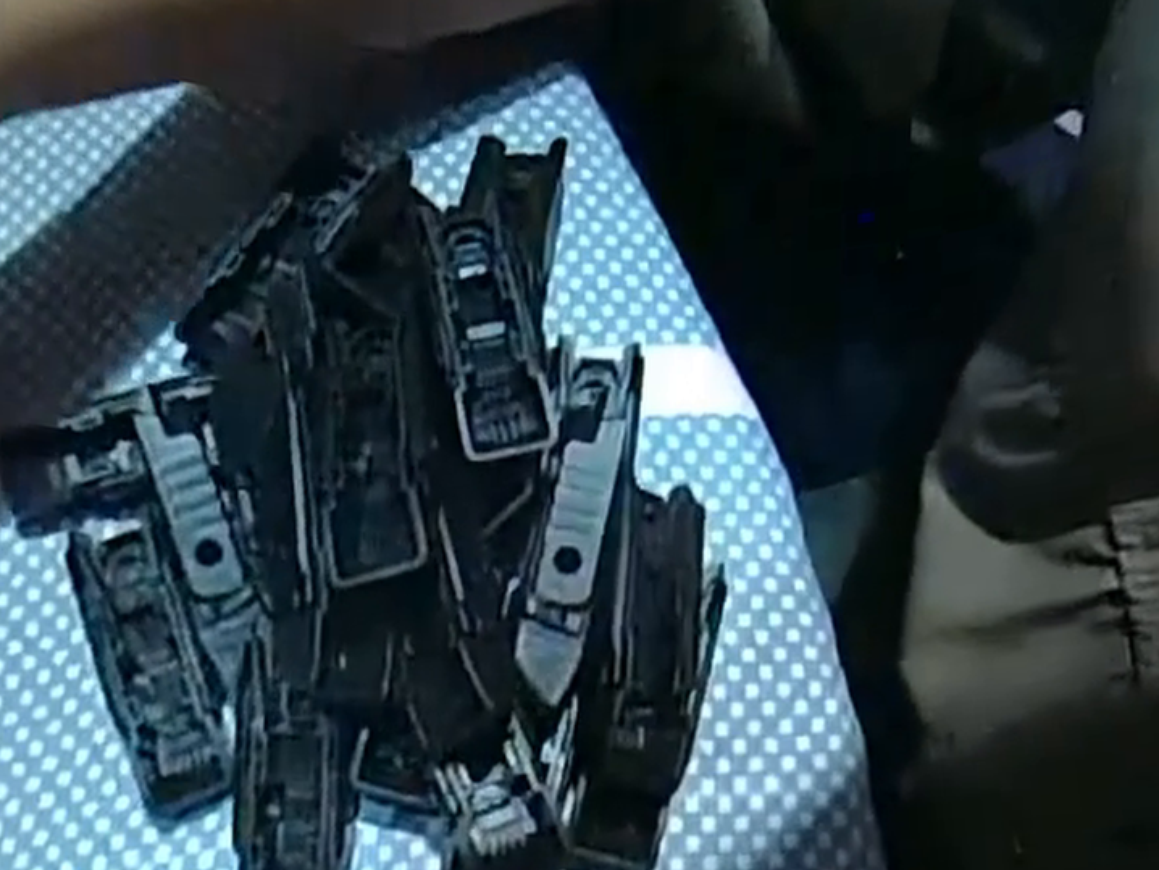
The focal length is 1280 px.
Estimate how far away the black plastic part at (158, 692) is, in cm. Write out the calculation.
Edge pixels: (83, 532), (190, 814)
True size ≈ 6.5 cm
Apparent size = √((190 - 83)² + (814 - 532)²) = 302 px
Depth = focal length × true size / apparent size = 1280 × 6.5 / 302 = 27.5 cm
